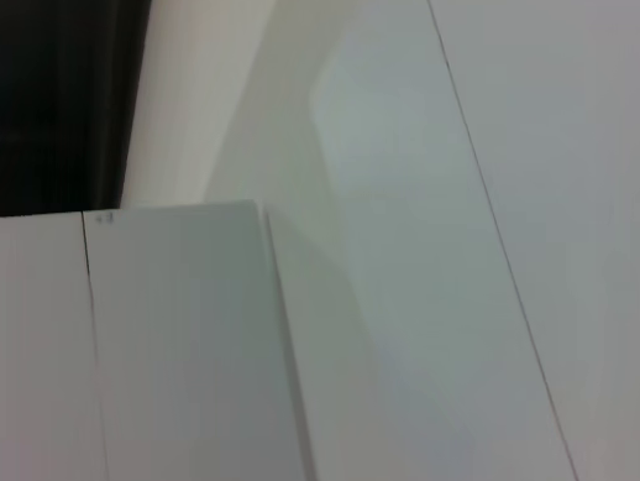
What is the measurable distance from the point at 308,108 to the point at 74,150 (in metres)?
3.546

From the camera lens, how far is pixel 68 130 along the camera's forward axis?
440.8 cm

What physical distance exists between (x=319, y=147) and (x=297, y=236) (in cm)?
24.1

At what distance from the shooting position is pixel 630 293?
614mm

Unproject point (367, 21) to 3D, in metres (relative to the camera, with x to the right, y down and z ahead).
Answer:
(0.067, -0.304, 1.056)

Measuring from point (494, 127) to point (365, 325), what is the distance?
44.6cm

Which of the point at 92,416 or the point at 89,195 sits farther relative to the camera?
the point at 89,195

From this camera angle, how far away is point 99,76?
141.88 inches

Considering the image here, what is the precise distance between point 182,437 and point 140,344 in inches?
8.29

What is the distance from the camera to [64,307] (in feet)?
5.148

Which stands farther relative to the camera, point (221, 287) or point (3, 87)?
point (3, 87)

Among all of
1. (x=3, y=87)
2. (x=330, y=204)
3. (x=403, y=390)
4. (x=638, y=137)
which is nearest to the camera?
(x=638, y=137)

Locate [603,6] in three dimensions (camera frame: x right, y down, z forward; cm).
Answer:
(23.8, -19.6, 62.9)

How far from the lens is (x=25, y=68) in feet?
13.351

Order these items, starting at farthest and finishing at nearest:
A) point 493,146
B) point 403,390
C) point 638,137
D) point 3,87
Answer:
point 3,87 → point 403,390 → point 493,146 → point 638,137

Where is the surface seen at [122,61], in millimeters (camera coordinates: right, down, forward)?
(-819, -746, 3217)

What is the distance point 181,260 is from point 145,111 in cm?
174.4

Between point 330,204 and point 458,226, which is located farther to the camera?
point 330,204

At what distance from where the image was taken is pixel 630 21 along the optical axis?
23.68 inches

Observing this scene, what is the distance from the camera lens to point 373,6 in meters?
1.031

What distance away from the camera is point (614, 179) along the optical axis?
0.625 meters

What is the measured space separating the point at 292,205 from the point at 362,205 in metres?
0.404

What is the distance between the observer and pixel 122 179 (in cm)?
405.0
